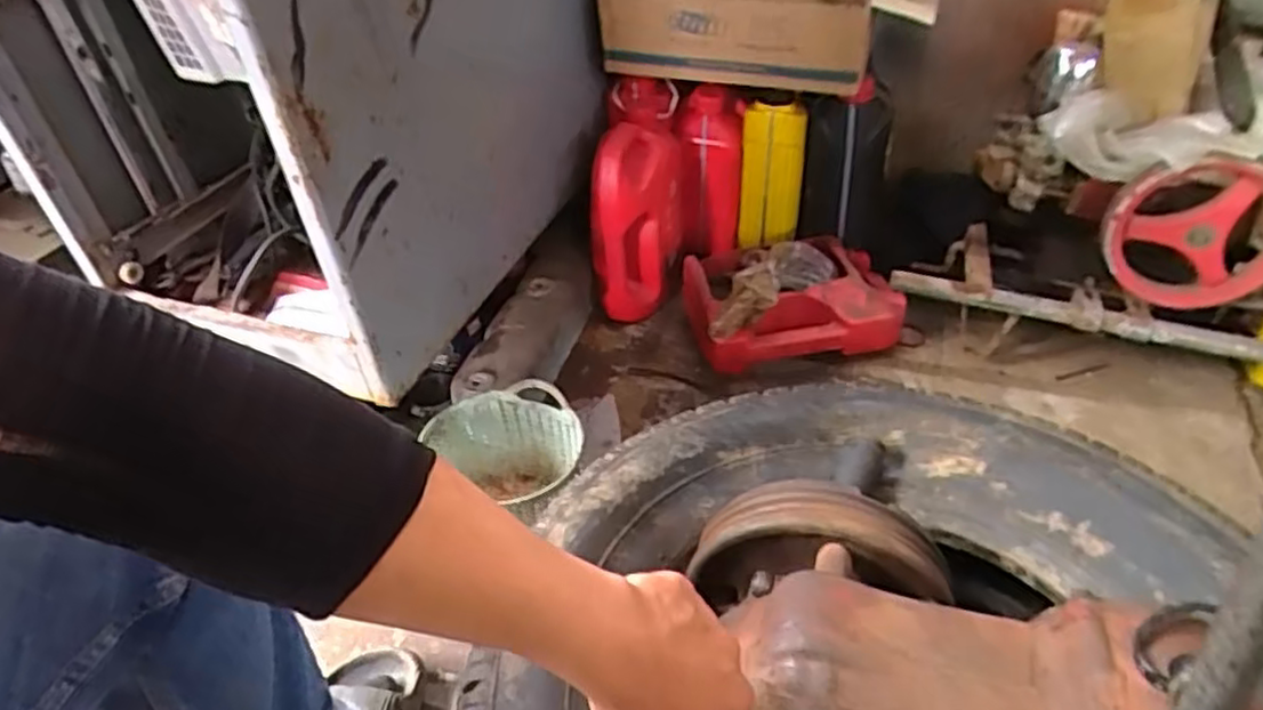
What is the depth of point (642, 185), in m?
1.110
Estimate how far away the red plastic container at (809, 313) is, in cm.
112.7
